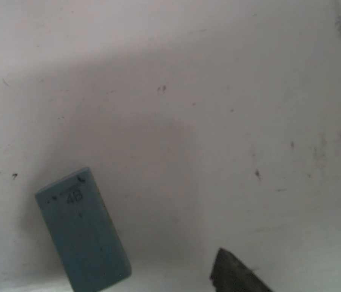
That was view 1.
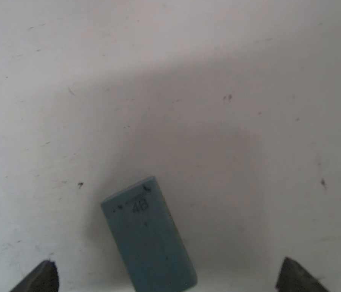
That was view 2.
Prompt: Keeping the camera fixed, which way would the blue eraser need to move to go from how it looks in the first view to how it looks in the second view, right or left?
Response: right

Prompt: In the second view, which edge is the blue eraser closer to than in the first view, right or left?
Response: right

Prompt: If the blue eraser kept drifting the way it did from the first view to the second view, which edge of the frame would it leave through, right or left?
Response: right

